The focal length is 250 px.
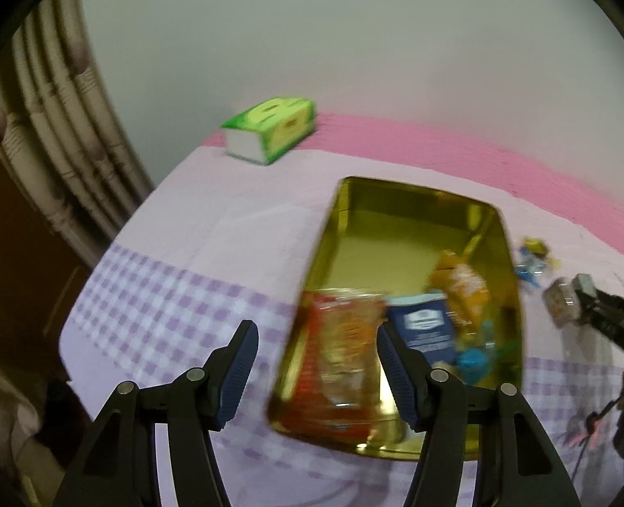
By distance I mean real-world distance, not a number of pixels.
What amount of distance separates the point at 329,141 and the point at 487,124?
0.303m

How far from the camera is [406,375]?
7.3cm

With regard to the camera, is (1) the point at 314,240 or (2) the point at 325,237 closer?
(2) the point at 325,237

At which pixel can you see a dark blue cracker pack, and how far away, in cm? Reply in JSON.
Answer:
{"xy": [424, 330], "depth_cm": 17.8}

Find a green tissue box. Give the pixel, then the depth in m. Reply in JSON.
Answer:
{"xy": [272, 128], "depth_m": 0.325}

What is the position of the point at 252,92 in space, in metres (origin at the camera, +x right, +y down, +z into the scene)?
(-0.131, -0.352, 0.459)

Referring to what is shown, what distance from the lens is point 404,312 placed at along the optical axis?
190mm

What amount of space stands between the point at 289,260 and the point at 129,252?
0.769ft

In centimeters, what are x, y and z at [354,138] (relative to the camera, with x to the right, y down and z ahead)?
(7.2, -19.5, 38.9)

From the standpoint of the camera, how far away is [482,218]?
22.7 cm

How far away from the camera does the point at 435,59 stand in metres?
0.292

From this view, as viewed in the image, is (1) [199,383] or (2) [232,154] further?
(2) [232,154]

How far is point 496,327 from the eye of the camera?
0.582ft

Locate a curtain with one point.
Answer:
(57, 126)

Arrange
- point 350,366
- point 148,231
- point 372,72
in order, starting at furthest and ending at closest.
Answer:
point 372,72
point 148,231
point 350,366

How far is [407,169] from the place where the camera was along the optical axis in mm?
329

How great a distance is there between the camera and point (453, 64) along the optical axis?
0.930 ft

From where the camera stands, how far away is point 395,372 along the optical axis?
8.2cm

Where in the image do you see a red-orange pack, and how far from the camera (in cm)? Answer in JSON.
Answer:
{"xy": [344, 343], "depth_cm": 14.6}

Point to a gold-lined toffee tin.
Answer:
(340, 212)

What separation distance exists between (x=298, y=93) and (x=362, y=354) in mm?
488

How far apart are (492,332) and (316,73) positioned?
0.489 metres
